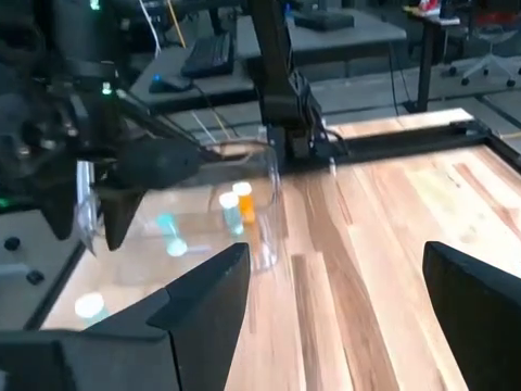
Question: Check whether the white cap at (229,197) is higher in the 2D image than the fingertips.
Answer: yes

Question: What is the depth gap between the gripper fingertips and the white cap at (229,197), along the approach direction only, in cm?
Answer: 38.9

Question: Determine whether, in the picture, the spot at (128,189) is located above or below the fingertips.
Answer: above

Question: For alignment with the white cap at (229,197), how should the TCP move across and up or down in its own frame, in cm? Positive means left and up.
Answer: (12.7, -13.0)

